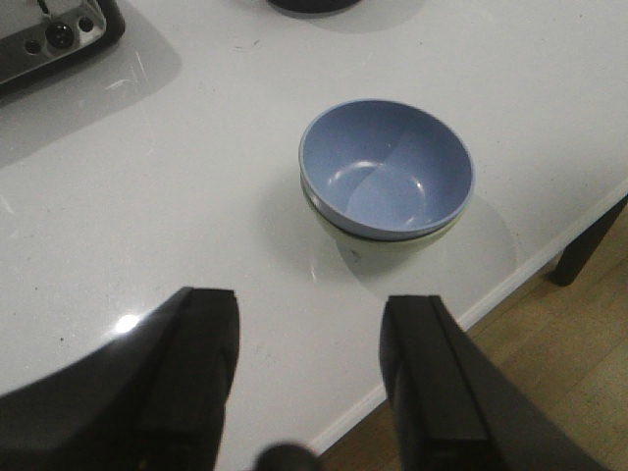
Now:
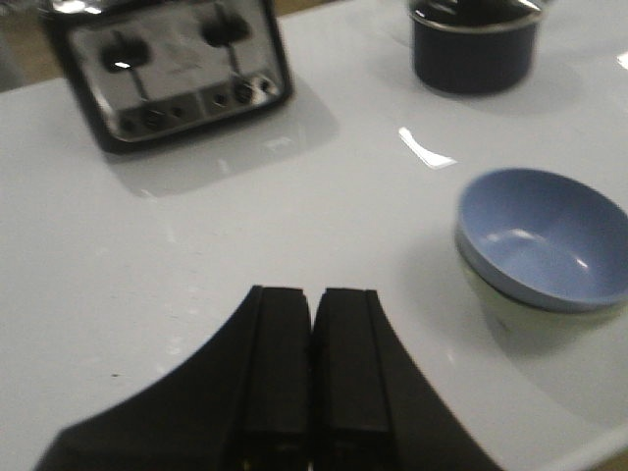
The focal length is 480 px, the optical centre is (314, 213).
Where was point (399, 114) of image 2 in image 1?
[245, 39]
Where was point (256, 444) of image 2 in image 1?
on the gripper
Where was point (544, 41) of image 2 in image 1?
out of view
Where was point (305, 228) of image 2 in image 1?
[157, 183]
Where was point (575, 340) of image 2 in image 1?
[417, 256]
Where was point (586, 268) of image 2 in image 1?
[421, 189]
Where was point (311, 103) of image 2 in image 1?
[147, 34]
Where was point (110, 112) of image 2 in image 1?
out of view
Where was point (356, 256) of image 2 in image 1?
[214, 206]
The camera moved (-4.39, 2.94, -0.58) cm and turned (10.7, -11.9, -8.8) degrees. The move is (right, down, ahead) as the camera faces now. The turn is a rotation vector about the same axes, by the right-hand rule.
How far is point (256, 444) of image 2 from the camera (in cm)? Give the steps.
Match in image 1: it moves with the camera, so can't triangulate
Depth ≈ 7.2 cm
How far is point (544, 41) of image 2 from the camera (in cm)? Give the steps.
Match in image 1: out of view, so can't triangulate
Depth ≈ 71.3 cm
